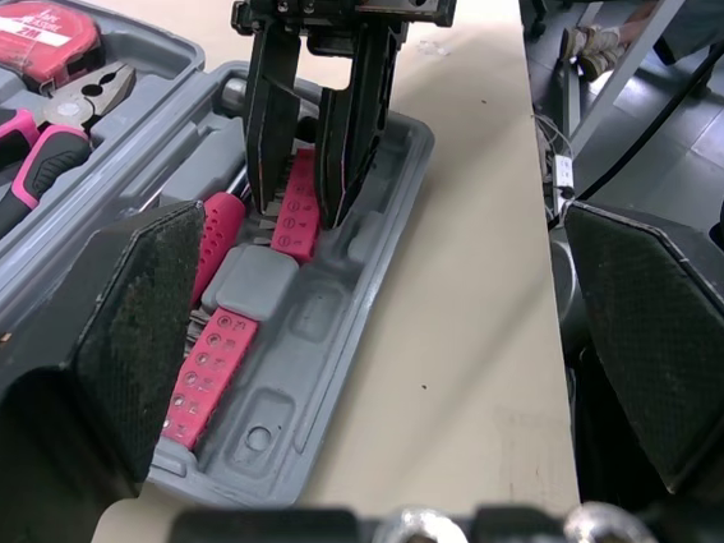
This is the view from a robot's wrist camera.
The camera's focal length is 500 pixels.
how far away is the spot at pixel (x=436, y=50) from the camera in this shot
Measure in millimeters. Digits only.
339
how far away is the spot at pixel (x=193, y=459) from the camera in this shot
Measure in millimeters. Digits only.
147
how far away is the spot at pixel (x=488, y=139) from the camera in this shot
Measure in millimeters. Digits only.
283
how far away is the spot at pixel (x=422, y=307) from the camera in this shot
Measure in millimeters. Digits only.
203
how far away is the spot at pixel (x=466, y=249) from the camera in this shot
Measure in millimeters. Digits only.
227
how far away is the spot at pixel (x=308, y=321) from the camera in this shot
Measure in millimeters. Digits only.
185
